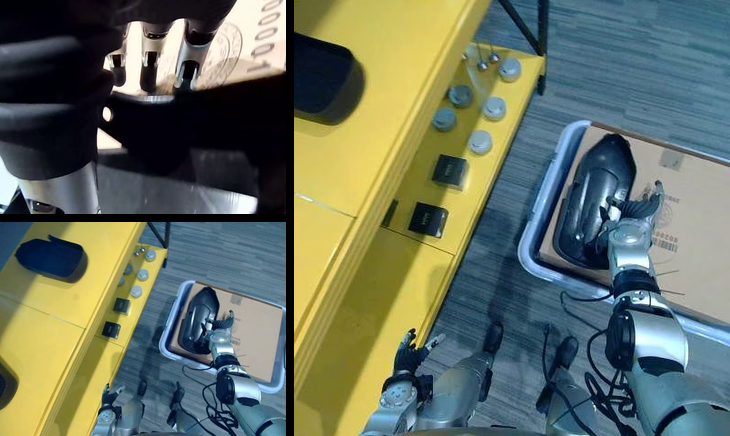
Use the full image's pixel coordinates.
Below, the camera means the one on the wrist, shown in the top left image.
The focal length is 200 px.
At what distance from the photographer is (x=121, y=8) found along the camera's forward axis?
0.166ft

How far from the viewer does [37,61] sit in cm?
3.8

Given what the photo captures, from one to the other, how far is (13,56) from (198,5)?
0.05m

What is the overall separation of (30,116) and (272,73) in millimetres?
105

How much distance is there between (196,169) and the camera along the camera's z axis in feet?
0.30

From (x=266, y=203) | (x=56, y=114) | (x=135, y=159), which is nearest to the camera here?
(x=56, y=114)

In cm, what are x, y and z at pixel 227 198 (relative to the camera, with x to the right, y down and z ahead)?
(3.3, 3.6, 8.0)

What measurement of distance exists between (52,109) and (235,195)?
0.243 ft

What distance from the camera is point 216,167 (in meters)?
0.09

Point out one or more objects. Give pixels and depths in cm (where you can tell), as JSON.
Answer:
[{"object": "round stamp", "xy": [224, 53]}, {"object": "glossy housing", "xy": [186, 191], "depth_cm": 9.1}]

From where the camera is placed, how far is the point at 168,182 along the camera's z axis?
98 mm

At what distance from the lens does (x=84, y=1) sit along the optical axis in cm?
4.0

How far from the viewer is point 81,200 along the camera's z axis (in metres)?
0.06

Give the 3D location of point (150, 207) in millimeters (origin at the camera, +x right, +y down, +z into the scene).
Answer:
(4, 50, 98)

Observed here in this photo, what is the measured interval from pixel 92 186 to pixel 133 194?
55 millimetres

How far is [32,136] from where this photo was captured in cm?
4.4

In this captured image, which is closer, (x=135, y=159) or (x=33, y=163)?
(x=33, y=163)

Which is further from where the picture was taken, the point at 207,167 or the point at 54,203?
the point at 207,167
